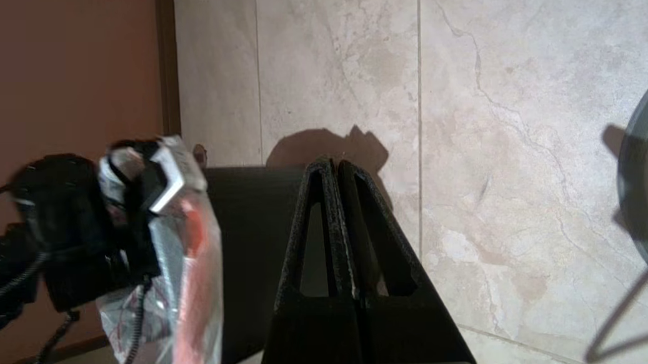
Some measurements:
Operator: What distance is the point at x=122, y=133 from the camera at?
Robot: Maybe 816 millimetres.
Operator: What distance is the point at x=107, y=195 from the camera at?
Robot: Maybe 308 millimetres.
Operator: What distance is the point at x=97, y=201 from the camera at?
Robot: Maybe 299 millimetres.
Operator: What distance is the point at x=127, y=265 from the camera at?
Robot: Maybe 330 millimetres.
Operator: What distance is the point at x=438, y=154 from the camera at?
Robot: Maybe 439 millimetres.
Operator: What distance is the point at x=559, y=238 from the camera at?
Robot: Maybe 362 millimetres.
